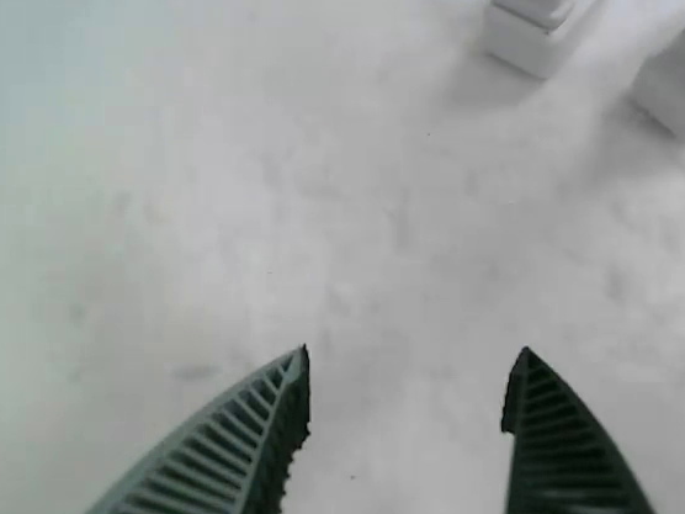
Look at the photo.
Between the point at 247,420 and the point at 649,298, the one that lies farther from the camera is the point at 649,298.
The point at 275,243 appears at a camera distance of 20.0 cm.
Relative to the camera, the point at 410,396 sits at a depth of 17.3 cm.
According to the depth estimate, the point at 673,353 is 15.7 cm from the camera.
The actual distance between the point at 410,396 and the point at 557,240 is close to 6.7 cm.
